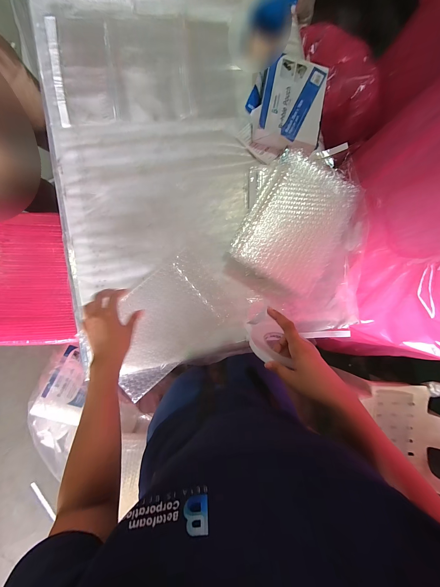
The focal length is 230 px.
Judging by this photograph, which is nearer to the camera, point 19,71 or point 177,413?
point 177,413

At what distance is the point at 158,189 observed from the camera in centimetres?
53.9

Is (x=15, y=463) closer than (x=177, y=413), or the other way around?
(x=177, y=413)

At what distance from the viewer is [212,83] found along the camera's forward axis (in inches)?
23.76

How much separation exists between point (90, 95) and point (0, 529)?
1.78 m

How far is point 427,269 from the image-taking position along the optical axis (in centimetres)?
41.9

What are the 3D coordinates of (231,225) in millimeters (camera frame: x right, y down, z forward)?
(28, -161, 557)

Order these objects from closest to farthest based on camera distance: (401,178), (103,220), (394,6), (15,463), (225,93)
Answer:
(401,178), (103,220), (225,93), (15,463), (394,6)

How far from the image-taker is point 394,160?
462 millimetres

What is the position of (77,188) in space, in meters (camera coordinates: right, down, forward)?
(-0.314, -0.232, 0.518)

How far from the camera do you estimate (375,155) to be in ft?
1.69

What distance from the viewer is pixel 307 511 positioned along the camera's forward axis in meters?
0.30

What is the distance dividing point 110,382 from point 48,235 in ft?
1.58

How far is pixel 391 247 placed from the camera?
1.516 ft

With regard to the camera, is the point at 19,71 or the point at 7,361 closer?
the point at 19,71

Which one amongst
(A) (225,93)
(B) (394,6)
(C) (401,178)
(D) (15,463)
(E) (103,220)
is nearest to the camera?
(C) (401,178)

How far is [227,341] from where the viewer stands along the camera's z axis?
545mm

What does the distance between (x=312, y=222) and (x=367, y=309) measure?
0.27 metres

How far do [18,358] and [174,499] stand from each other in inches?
52.77

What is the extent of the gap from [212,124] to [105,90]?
249 millimetres

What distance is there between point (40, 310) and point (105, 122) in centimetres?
49.1

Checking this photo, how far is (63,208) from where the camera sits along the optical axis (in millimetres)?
519

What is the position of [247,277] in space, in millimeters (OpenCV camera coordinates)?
(64, -37, 556)
